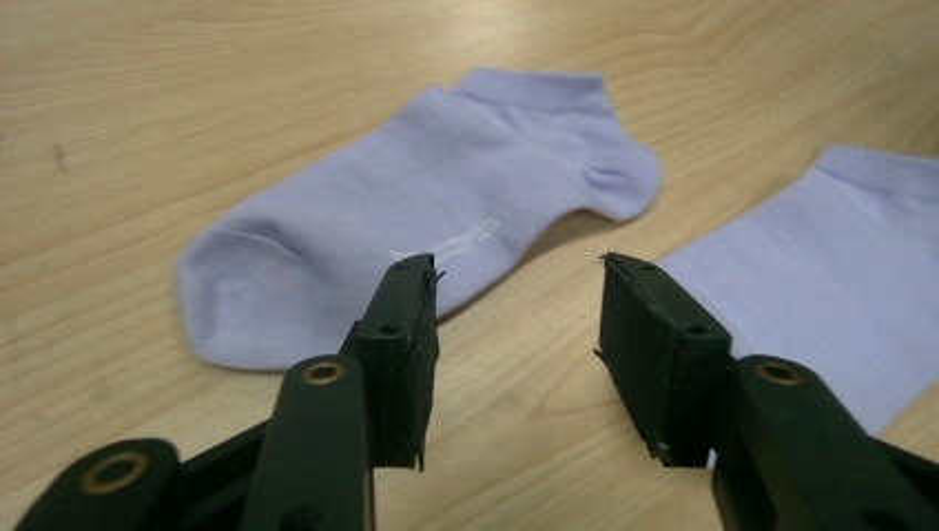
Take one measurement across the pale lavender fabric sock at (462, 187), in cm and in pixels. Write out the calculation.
Real span ≈ 18.4 cm
Endpoints: (186, 329), (612, 111)
Span in pixels = √((612 − 186)² + (329 − 111)²) = 479 px
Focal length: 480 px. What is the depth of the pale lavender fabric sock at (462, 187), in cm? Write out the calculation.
Distance from the camera = focal length × real span / span in pixels = 480 × 18.4 / 479 = 18.4 cm
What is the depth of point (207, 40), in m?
0.220
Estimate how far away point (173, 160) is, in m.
0.188
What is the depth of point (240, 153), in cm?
19.1
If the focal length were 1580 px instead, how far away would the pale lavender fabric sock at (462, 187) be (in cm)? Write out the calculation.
Distance from the camera = focal length × real span / span in pixels = 1580 × 18.4 / 479 = 60.7 cm
